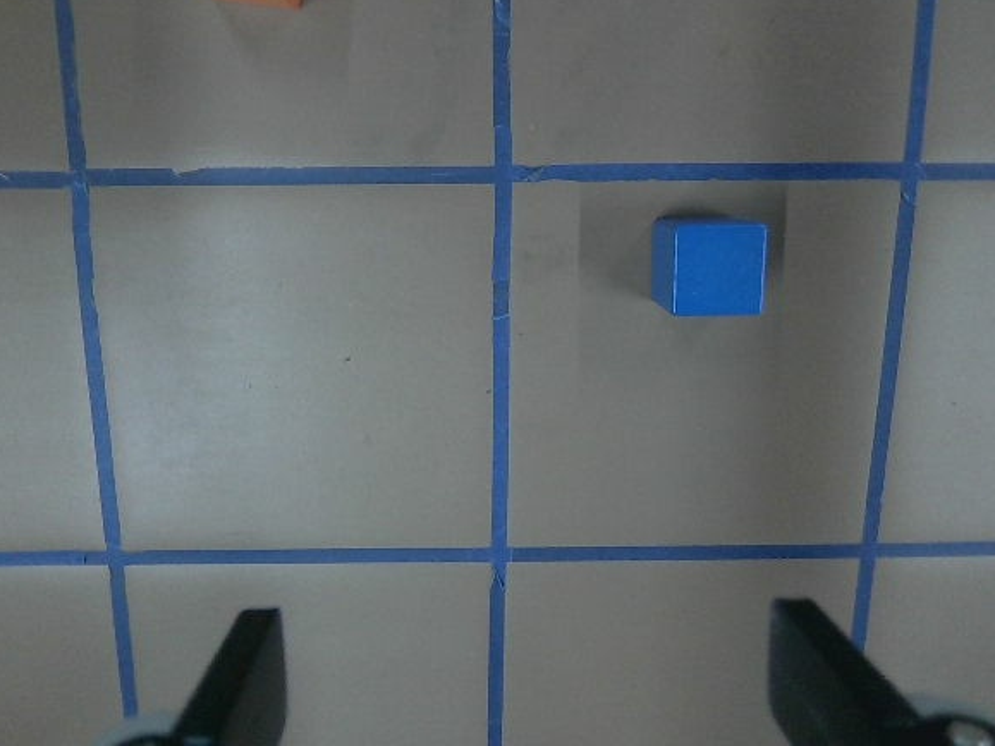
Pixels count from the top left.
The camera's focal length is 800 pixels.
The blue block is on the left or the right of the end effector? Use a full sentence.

Relative to my fingers, the blue block is on my right.

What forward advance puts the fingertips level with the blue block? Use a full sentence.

Along the tool axis, the blue block sits beyond the tool tip by 271 mm.

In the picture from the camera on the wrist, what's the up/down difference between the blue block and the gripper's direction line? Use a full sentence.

Seen from the wrist camera, the blue block sits off the gripper axis vertically, at 70 mm up.

